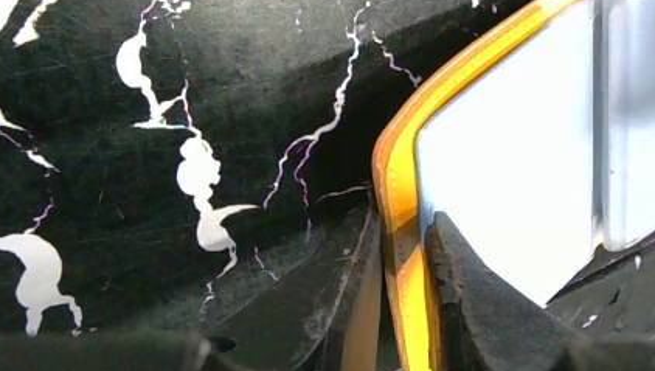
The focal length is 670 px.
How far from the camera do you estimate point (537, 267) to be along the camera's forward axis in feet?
0.626

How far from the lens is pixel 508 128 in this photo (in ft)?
0.508

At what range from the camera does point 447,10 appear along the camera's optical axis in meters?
0.144

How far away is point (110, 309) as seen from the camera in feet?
0.472

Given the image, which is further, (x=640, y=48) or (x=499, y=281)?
(x=640, y=48)

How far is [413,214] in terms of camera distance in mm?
146

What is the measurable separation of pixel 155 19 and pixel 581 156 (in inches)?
4.69

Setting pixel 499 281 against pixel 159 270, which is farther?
pixel 159 270

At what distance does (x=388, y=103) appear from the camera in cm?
15.0

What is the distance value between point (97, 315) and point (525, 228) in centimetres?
10.6

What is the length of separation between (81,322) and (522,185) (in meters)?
0.105

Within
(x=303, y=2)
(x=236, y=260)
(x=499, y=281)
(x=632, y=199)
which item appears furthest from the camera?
(x=632, y=199)

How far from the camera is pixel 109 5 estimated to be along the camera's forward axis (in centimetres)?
11.2

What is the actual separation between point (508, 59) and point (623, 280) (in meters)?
0.149

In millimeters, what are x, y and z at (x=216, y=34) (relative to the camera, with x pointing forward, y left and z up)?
(123, 20, 27)

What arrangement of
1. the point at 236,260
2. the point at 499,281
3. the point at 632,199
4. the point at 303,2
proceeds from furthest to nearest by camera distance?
the point at 632,199 > the point at 236,260 > the point at 303,2 > the point at 499,281

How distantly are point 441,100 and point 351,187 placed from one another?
33mm

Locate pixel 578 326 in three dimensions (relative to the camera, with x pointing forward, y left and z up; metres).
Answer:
(0.257, -0.098, -0.055)

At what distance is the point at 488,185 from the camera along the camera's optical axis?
16.0 cm

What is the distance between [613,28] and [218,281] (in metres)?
0.112

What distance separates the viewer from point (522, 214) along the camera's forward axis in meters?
0.175

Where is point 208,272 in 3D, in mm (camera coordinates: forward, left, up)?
(151, 25, -18)
